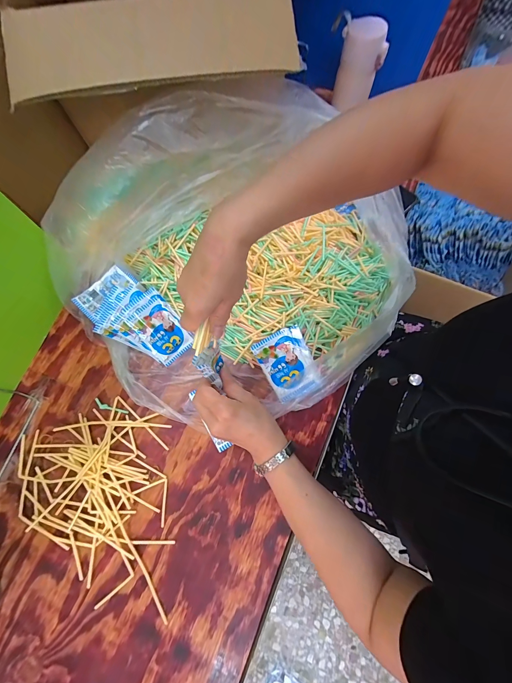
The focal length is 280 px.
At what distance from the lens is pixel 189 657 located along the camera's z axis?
0.387 metres

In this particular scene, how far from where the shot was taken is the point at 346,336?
1.546 ft

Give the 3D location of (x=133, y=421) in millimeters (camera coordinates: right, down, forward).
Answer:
(-200, 131, 467)

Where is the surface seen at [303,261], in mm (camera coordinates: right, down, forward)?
(80, -134, 476)

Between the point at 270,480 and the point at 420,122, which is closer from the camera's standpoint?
the point at 420,122

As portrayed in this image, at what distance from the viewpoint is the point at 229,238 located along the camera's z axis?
0.788ft

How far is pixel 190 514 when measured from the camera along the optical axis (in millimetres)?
432

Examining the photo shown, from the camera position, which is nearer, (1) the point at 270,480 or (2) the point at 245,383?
(1) the point at 270,480

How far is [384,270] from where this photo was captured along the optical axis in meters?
0.509

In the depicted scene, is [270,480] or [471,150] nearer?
[471,150]

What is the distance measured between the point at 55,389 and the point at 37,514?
0.623 feet

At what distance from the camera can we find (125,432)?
46.5 cm

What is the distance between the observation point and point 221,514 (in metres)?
0.430

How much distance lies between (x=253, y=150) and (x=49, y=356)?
0.499m

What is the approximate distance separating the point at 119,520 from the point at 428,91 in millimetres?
602

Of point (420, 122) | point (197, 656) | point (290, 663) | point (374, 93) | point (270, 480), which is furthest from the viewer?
point (290, 663)

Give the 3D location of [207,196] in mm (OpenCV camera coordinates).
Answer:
(-82, -244, 480)

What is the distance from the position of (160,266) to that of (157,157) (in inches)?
6.84

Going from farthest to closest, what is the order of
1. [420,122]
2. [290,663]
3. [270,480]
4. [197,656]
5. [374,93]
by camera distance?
[290,663] > [374,93] > [197,656] > [270,480] > [420,122]

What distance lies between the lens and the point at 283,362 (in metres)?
0.476

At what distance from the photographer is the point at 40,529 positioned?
1.390 ft

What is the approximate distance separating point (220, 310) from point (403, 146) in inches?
8.20

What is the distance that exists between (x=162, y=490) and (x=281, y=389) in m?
0.242
